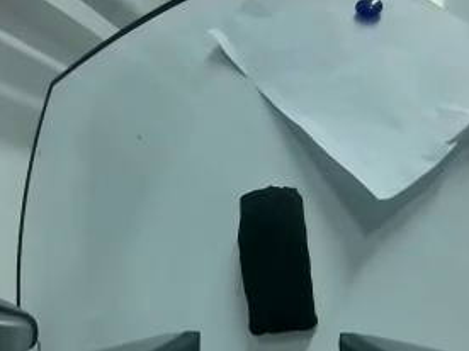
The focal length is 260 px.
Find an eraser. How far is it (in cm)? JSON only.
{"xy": [276, 258], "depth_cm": 18.7}
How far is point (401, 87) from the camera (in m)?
0.20
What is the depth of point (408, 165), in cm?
17.3
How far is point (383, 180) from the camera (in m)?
0.17
